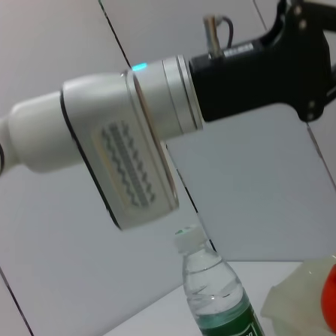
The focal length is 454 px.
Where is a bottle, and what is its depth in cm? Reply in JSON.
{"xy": [227, 316], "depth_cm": 45.0}
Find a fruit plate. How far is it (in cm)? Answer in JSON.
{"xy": [291, 301], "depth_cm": 53.6}
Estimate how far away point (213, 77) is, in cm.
35.2
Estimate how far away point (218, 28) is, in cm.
72.1
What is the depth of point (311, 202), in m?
0.71
